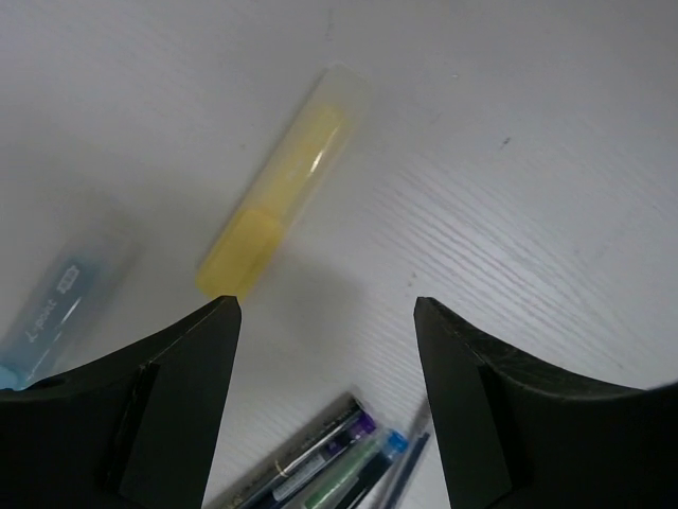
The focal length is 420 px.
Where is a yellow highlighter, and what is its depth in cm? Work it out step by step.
Pixel: (328, 119)
Edge pixels: (261, 172), (307, 201)
Size in the image = √((307 − 261)² + (201 − 172)²) = 54 px
Actual size ≈ 2.5 cm
Distance from the camera = focal length × actual size / size in the image = 420 × 2.5 / 54 = 19.4 cm
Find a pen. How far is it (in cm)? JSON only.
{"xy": [422, 429], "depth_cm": 20.3}
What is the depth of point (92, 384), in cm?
7.3
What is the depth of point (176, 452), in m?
0.094
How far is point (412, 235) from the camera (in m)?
0.198
